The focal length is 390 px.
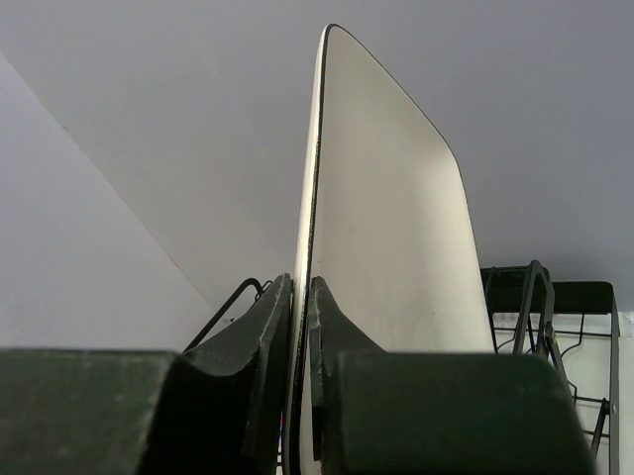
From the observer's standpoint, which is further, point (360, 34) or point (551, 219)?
point (551, 219)

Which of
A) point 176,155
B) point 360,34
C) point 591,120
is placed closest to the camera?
point 591,120

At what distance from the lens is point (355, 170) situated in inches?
8.83

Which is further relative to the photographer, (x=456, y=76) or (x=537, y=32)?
(x=456, y=76)

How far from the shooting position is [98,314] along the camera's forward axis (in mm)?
725

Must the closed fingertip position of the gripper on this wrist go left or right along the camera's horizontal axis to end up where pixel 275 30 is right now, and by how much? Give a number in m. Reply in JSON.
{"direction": "left", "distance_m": 0.041}

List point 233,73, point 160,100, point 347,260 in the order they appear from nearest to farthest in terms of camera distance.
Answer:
point 347,260 → point 233,73 → point 160,100

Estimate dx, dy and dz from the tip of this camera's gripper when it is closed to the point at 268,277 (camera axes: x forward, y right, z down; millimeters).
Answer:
(601, -87, 49)

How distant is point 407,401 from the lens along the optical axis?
1.23 inches

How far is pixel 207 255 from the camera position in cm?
78.7

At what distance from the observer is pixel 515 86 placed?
367 mm

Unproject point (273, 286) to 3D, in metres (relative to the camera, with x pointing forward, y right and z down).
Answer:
(0.132, -0.015, 0.015)

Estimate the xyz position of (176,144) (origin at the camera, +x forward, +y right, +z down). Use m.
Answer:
(0.625, -0.228, -0.160)

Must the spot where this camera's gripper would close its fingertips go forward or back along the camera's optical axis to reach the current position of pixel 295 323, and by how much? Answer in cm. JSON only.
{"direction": "back", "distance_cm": 2.9}

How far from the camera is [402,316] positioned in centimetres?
21.3

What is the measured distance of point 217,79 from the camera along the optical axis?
20.33 inches

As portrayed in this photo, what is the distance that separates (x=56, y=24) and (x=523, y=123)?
65.0 cm

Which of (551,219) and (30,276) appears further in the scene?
(30,276)

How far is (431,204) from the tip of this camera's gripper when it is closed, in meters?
0.155

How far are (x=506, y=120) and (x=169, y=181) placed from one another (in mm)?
545

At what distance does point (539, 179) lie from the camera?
0.413 m

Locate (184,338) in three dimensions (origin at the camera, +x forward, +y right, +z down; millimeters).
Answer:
(854, -293, 211)

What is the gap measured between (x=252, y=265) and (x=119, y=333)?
0.292 m

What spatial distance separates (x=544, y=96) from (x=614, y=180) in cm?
11.2

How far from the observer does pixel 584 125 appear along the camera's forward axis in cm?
36.1

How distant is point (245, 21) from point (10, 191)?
1.642ft

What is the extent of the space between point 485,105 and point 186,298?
717 millimetres
